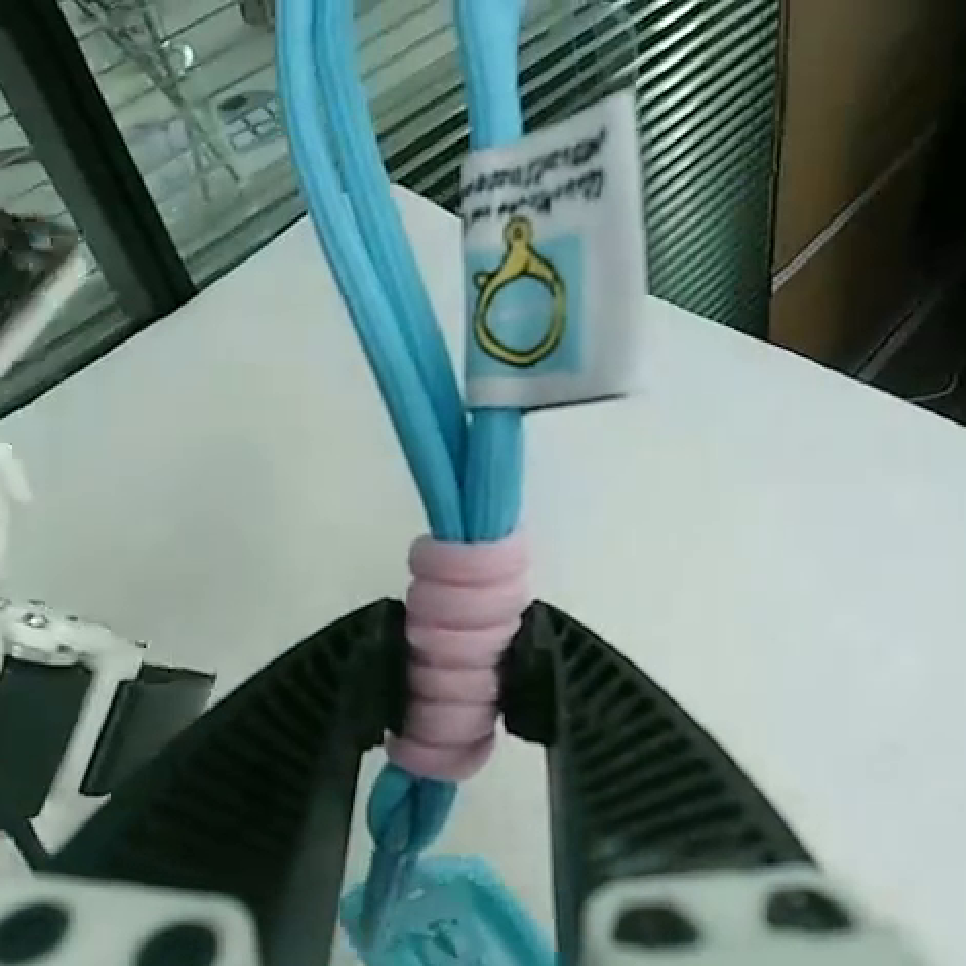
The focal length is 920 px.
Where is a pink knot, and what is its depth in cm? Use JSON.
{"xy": [468, 595], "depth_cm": 12.6}
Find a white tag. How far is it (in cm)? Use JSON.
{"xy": [550, 204], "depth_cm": 11.6}
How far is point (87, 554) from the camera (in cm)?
51.5
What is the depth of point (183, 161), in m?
0.67
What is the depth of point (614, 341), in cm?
11.4
